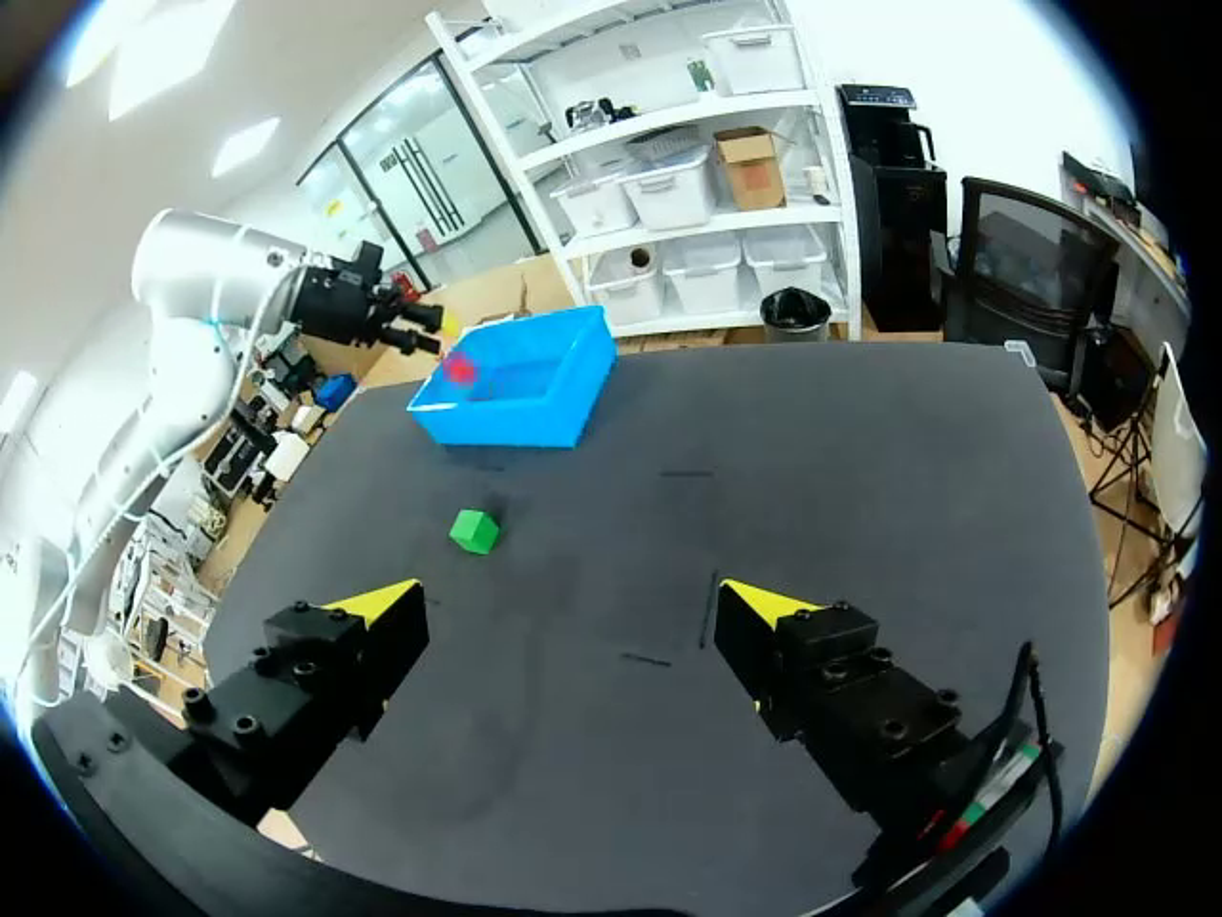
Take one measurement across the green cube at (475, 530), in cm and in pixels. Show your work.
True size ≈ 4.5 cm
Endpoints: (454, 520), (497, 541)
Size in the image = √((497 − 454)² + (541 − 520)²) = 48 px
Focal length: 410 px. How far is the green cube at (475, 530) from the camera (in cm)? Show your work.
Distance = focal length × true size / size in the image = 410 × 4.5 / 48 = 38.4 cm
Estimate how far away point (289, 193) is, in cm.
318.1
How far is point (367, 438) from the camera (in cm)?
63.2
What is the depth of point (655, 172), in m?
1.05
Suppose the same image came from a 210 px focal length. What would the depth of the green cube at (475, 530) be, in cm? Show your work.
Distance = focal length × true size / size in the image = 210 × 4.5 / 48 = 19.7 cm
